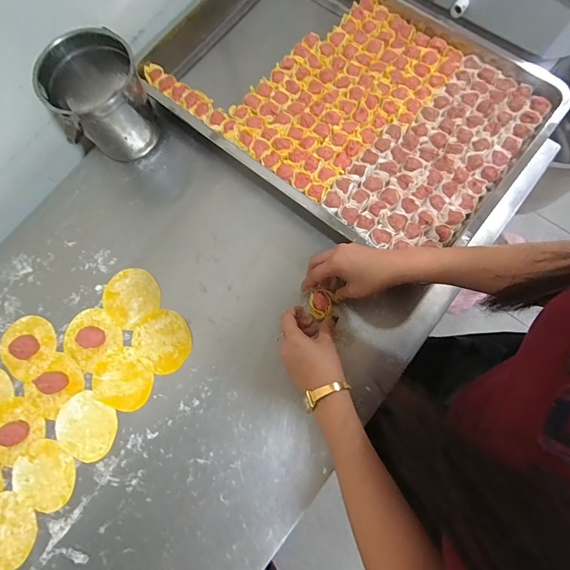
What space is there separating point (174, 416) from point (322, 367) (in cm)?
22.2

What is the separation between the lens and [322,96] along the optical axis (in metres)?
0.571

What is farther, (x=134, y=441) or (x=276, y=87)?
(x=276, y=87)

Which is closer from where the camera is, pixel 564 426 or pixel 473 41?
pixel 564 426

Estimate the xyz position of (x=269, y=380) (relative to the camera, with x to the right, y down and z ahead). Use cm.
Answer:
(-2.1, 13.3, 50.1)

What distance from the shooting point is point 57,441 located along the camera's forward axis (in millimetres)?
491

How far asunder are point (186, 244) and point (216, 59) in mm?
422

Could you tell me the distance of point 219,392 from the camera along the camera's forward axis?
1.630 ft

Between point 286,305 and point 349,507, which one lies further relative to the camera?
point 286,305

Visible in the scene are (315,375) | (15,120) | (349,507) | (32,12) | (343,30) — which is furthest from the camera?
(343,30)

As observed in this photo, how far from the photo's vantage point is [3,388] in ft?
1.676

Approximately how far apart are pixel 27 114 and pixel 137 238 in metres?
0.239

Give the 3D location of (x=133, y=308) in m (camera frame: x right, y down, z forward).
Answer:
(-0.223, 0.035, 0.530)

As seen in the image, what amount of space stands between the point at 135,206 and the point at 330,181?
30.7 cm

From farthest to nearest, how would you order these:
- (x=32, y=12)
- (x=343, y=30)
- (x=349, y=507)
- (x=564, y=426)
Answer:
1. (x=343, y=30)
2. (x=32, y=12)
3. (x=349, y=507)
4. (x=564, y=426)

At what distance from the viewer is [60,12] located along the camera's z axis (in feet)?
1.600

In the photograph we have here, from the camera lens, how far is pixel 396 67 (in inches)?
22.45

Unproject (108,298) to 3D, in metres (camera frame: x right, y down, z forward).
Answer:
(-0.262, 0.020, 0.535)

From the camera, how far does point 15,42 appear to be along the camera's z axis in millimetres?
483

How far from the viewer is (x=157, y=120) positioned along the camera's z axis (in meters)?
0.604

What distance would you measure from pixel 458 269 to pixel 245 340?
0.291 meters

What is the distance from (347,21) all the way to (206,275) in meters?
0.477

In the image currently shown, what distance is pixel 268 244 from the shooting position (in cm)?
54.1
